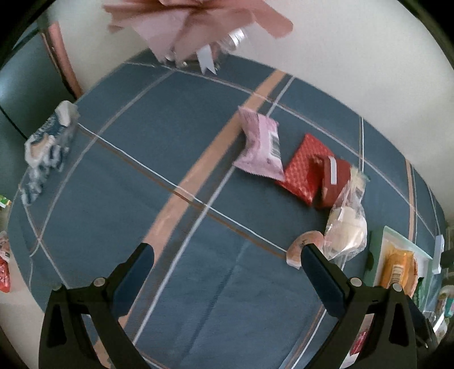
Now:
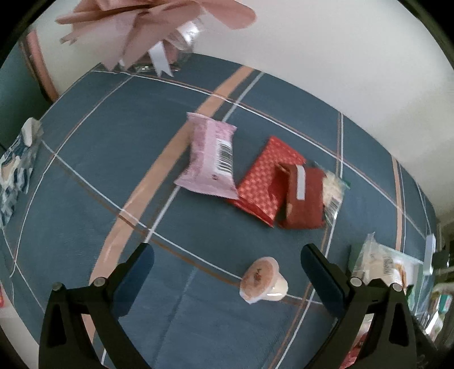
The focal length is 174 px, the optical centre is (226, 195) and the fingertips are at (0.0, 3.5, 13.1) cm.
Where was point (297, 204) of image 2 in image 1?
[331, 188]
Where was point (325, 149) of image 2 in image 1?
[349, 147]
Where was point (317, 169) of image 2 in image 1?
[345, 161]
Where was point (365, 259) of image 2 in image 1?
[384, 244]
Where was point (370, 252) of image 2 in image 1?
[388, 238]
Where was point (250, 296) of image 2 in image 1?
[298, 261]
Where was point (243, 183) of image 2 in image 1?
[287, 169]
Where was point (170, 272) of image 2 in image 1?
[224, 244]
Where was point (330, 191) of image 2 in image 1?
[355, 181]
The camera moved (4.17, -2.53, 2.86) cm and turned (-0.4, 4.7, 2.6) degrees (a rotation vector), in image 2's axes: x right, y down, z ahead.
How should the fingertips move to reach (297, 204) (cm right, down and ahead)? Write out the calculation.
Match in image 1: (331, 188)
Lens distortion: too large to triangulate
Estimated depth: about 17.3 cm
Right of the camera: about 7.6 cm
Down from the camera: about 1.0 cm
Offset = (right, down, depth) - fingertips = (7.6, 1.0, 17.3) - (0.0, 3.5, 13.1) = (7.6, -2.5, 4.2) cm
Between the fingers? no
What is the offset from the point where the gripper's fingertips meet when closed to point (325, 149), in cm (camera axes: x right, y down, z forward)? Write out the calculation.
Match in image 1: (349, 147)
Lens distortion: too large to triangulate
Estimated depth: about 24.6 cm
Right of the camera: about 16.5 cm
Down from the camera: about -7.6 cm
Offset = (right, down, depth) - fingertips = (16.5, -7.6, 24.6) - (0.0, 3.5, 13.1) = (16.5, -11.1, 11.5) cm
Between the fingers? no
